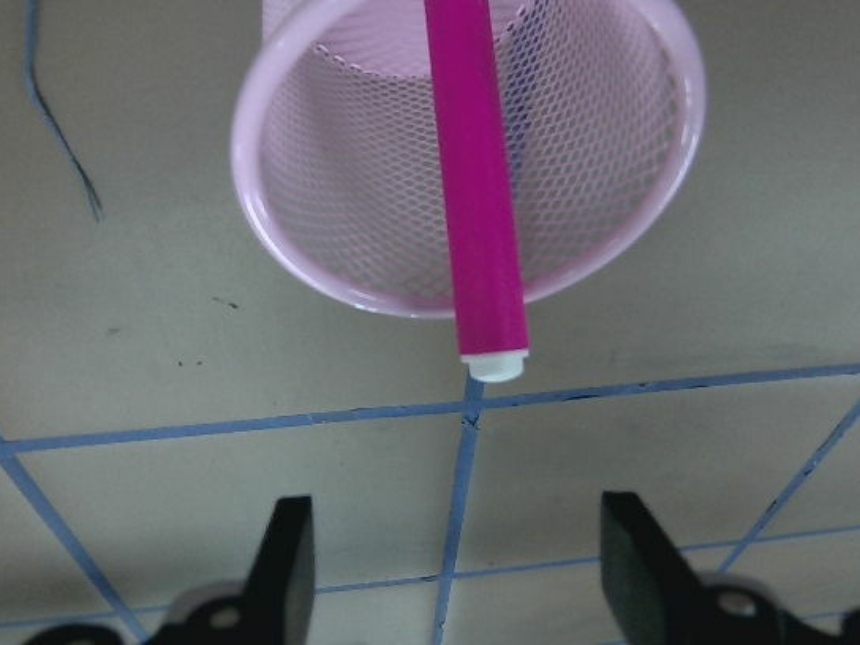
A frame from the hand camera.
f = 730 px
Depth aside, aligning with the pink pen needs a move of 0.2 cm to the right and 7.8 cm up.
